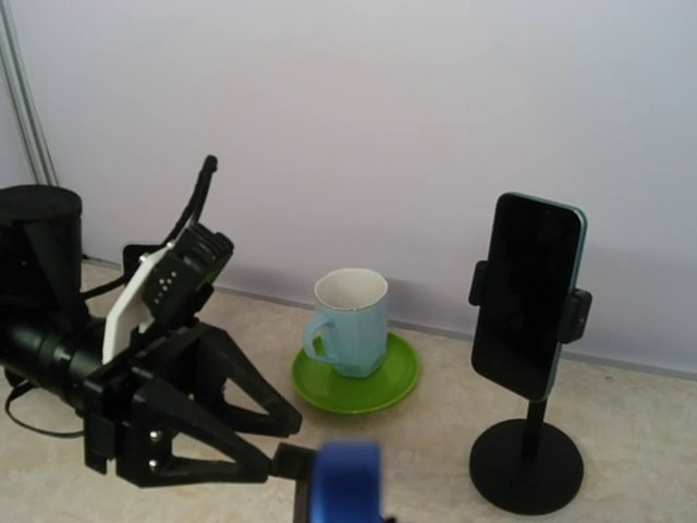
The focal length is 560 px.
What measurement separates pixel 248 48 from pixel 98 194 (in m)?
0.416

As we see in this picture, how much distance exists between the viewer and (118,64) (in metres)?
0.746

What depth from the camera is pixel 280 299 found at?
32.75 inches

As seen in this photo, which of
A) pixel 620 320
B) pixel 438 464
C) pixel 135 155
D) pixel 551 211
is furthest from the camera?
pixel 135 155

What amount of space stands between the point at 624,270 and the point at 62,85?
2.802ft

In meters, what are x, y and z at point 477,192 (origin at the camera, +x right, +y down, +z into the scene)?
(0.154, -0.080, 0.628)

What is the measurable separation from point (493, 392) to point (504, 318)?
0.244 metres

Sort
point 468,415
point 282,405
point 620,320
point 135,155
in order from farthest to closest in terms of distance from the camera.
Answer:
point 135,155
point 620,320
point 468,415
point 282,405

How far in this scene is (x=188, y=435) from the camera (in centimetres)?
27.5

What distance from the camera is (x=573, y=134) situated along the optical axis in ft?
1.809

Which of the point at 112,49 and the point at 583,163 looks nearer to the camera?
the point at 583,163

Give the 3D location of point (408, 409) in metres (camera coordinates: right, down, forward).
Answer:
(0.073, 0.164, 0.605)

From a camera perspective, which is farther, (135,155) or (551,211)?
(135,155)

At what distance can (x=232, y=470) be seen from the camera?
11.28 inches

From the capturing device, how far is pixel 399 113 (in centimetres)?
62.0

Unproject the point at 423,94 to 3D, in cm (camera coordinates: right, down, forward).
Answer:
(8.8, -18.5, 59.8)

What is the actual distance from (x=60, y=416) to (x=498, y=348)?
0.523 metres

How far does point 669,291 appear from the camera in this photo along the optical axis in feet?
1.922

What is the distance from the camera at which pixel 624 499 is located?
471 millimetres

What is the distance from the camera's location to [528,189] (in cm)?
60.0

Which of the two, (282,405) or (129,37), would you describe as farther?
(129,37)

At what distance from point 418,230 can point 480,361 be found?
28.4 centimetres

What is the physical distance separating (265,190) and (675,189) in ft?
1.664
